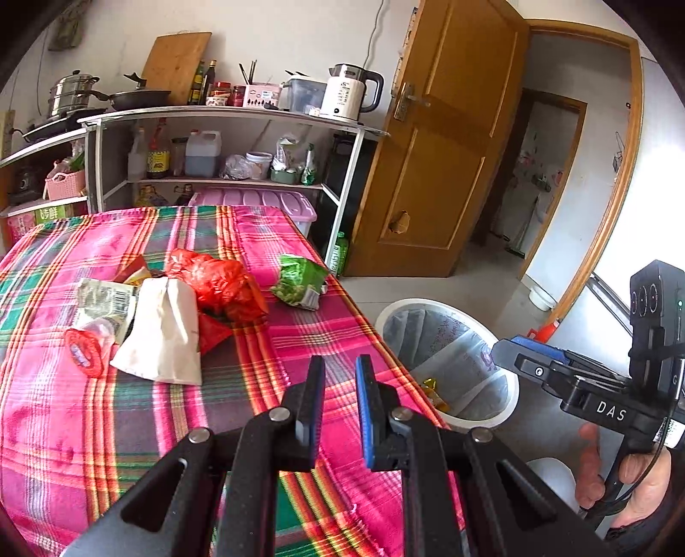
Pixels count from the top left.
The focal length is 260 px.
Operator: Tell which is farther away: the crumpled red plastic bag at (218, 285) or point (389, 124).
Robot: Point (389, 124)
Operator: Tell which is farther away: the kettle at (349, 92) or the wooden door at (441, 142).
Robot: The wooden door
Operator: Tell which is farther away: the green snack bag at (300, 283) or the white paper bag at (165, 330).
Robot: The green snack bag
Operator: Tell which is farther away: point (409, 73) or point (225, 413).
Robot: Point (409, 73)
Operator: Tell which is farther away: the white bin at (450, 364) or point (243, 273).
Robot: The white bin at (450, 364)
